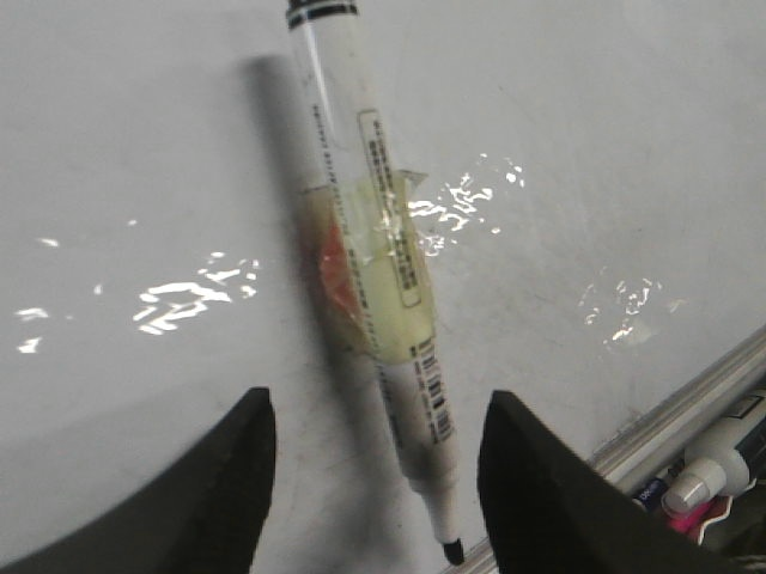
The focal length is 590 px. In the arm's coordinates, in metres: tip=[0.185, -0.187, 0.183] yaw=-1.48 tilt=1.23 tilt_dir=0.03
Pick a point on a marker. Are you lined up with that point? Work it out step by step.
Marker: pixel (371, 263)
Where the gripper would land if lowered straight down: (339, 547)
Error right in the image ≈ -0.005 m (measured parallel to the ground, though from here the point appears right of the landing spot)
Error up in the image ≈ 0.032 m
Image right, in the arm's axes = (cos(yaw), sin(yaw)) = (cos(-1.48), sin(-1.48)) = (0.091, -0.996)
Image up, in the arm's axes = (-sin(yaw), cos(yaw)) = (0.996, 0.091)
Move = error right × image right + error up × image up = -0.005 × (0.091, -0.996) + 0.032 × (0.996, 0.091) = (0.031, 0.008) m
Goal = tip + move = (0.185, -0.187) + (0.031, 0.008) = (0.216, -0.179) m
Distance to move = √(0.031² + 0.008²) = 0.032 m
Lined up (within 0.02 m)? 0.032 ≥ 0.02, so no
